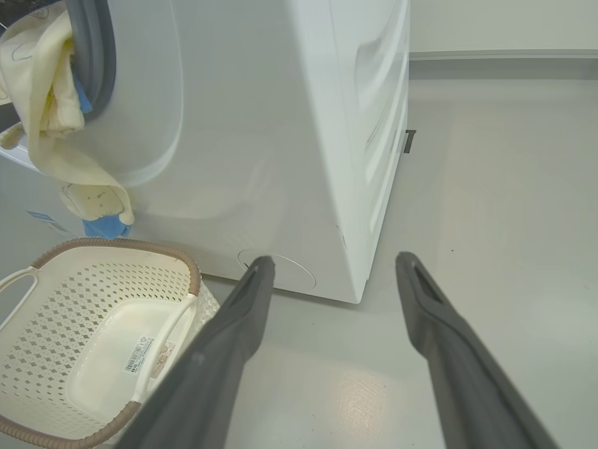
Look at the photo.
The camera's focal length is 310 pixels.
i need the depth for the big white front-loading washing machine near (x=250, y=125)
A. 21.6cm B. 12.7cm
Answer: A. 21.6cm
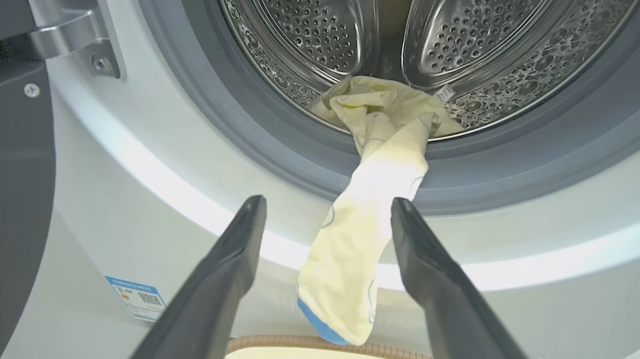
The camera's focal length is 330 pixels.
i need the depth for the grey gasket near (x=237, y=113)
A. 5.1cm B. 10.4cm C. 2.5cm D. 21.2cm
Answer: D. 21.2cm
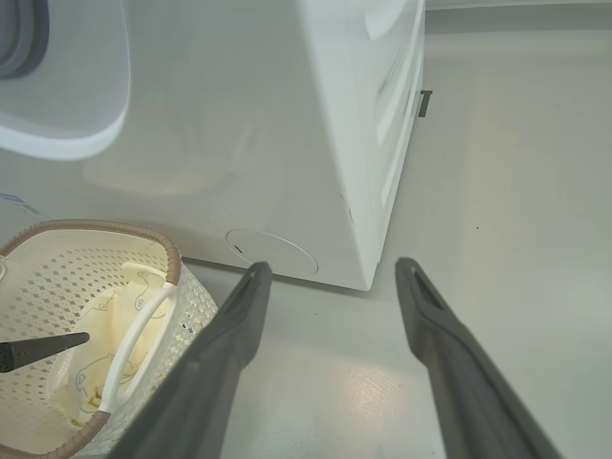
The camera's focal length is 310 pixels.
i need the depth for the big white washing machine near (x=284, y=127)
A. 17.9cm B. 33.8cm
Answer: A. 17.9cm
